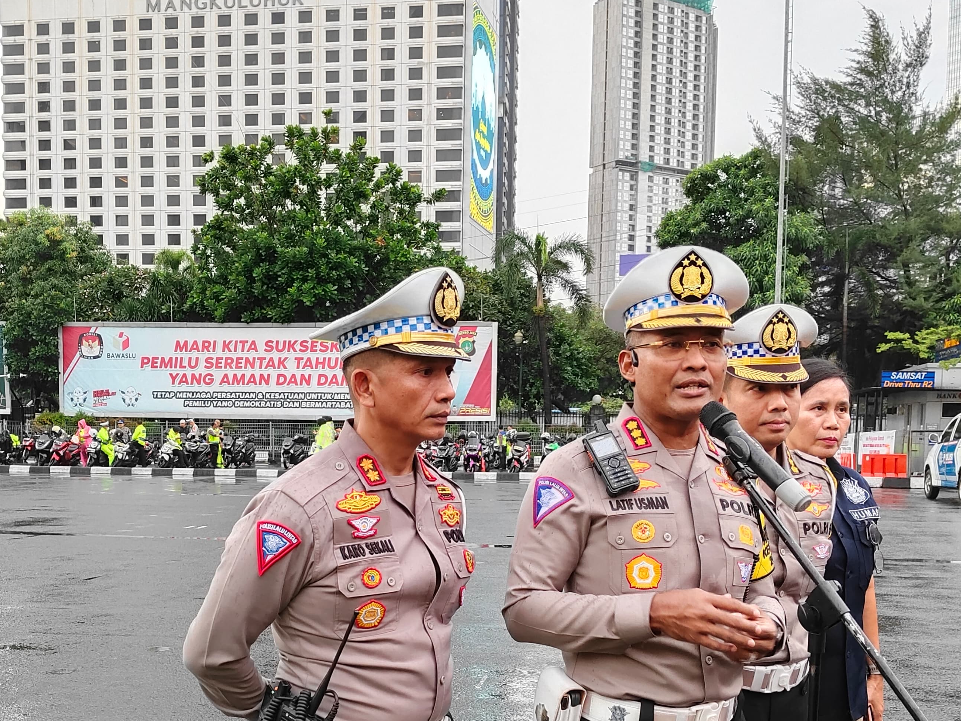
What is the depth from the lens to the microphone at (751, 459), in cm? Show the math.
Opposite edges: (704, 406), (805, 507)
Physical size parallel to the image plane ≈ 29.3 cm
Size in pixels = √((805 - 704)² + (507 - 406)²) = 143 px
Focal length ≈ 1130 px
Distance from the camera = focal length · physical size / size in pixels = 1130 · 29.3 / 143 = 231.5 cm
